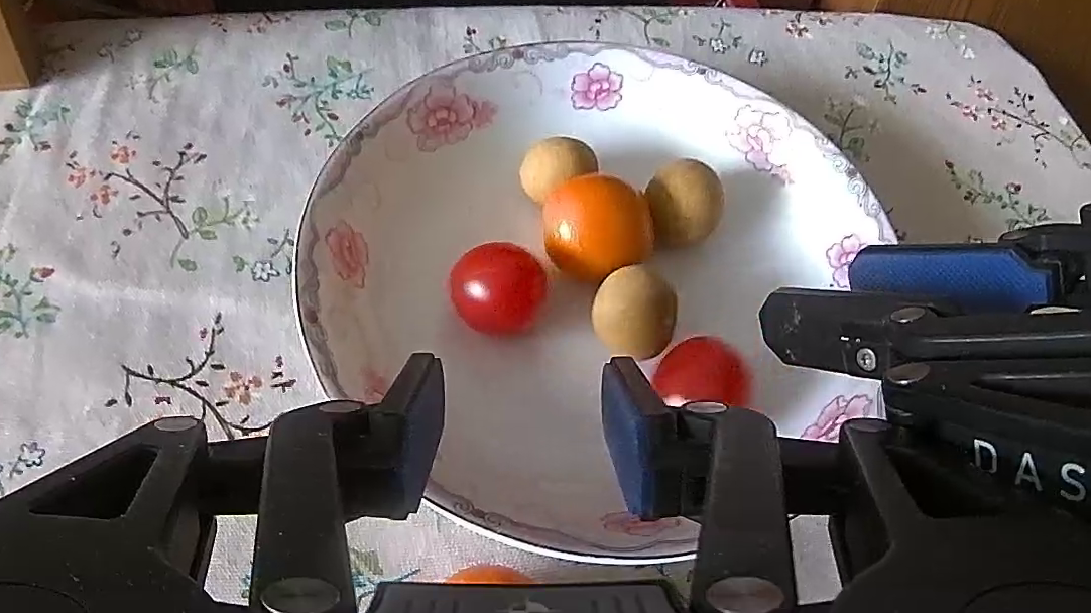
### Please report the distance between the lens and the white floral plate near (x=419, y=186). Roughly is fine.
About 25 cm.

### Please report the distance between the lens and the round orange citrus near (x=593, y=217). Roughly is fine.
About 22 cm.

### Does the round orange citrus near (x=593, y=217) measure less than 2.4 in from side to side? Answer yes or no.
Yes.

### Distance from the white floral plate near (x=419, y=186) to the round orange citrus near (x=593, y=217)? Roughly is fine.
Looks like 6 cm.

